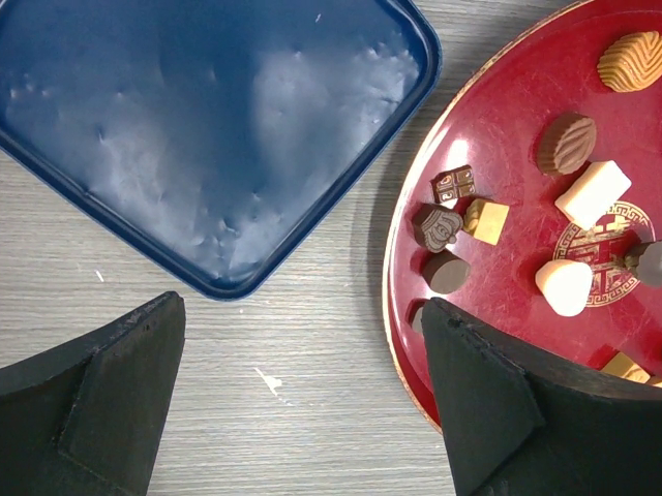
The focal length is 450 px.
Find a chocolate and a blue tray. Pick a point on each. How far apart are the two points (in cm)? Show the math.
Chocolate: pixel (566, 145), depth ≈ 24.4 cm
Blue tray: pixel (201, 114), depth ≈ 23.3 cm
Difference in the image plane ≈ 19.8 cm
Depth difference = 24.4 - 23.3 = 1.1 cm
Total distance = √(difference in the image plane² + depth difference²) = √(19.8² + 1.1²) = 19.8 cm
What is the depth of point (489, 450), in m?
0.094
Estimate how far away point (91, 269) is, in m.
0.252
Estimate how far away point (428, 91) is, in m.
0.235
